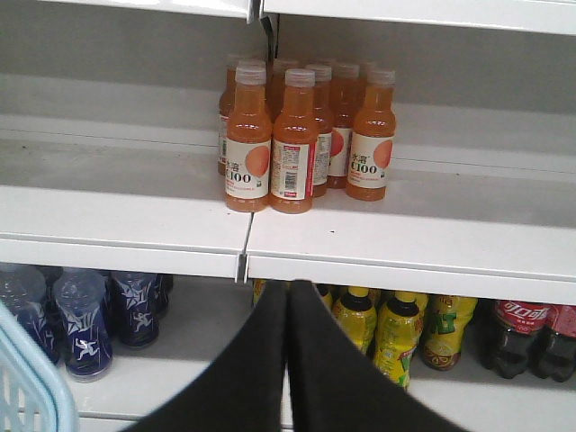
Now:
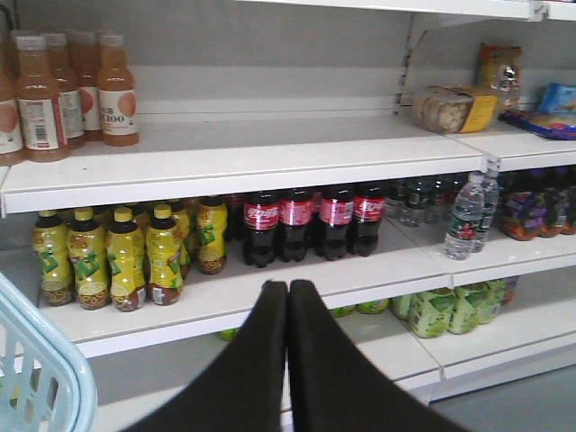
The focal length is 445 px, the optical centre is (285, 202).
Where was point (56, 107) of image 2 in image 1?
[312, 153]
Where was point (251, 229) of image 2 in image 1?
[504, 327]
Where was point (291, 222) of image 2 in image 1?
[562, 331]
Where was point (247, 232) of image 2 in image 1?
[494, 328]
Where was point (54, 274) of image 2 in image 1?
hidden
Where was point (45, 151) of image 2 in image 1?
[290, 201]
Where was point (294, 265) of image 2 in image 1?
[553, 386]
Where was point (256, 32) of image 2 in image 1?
[551, 69]
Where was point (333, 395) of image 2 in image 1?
on the gripper
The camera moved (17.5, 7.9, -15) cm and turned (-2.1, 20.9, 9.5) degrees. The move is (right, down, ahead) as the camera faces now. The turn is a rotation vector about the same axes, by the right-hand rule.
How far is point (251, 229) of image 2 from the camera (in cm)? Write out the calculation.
Match in image 1: (504, 327)
Lens distortion: small
Without the rotation = (504, 327) rotated by (2.1, -20.9, -9.5) degrees = (340, 277)
Parallax in x = 340 - 251 = 89 px
Pixels from centre = 340 - 285 = 55 px
Depth = (focal length * move right - pixels from centre * move ahead) / parallax = (445 * 17.5 - 55 * (-15)) / 89 = (7787.5 - (-825)) / 89 = 8612.5 / 89 = 96.8 cm
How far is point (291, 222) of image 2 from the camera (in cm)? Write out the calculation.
Match in image 1: (562, 331)
Lens distortion: small
Without the rotation = (562, 331) rotated by (2.1, -20.9, -9.5) degrees = (384, 269)
Parallax in x = 384 - 291 = 93 px
Pixels from centre = 384 - 285 = 99 px
Depth = (focal length * move right - pixels from centre * move ahead) / parallax = (445 * 17.5 - 99 * (-15)) / 93 = (7787.5 - (-1485)) / 93 = 9272.5 / 93 = 99.7 cm
